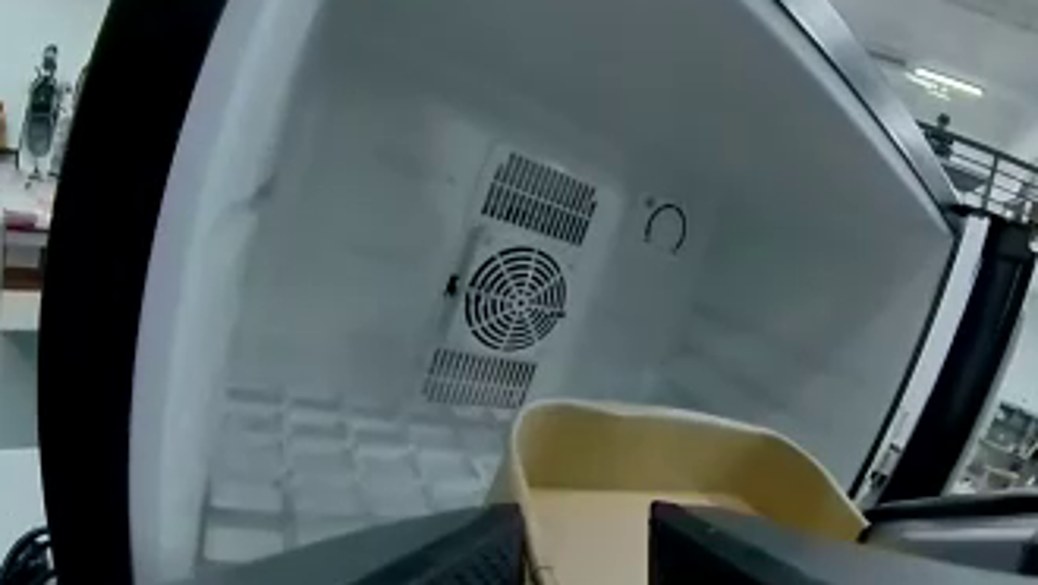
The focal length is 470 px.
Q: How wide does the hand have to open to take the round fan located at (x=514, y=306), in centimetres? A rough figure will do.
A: About 7 cm.
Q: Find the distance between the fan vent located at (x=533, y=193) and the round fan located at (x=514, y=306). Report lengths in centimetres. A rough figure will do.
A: About 8 cm.
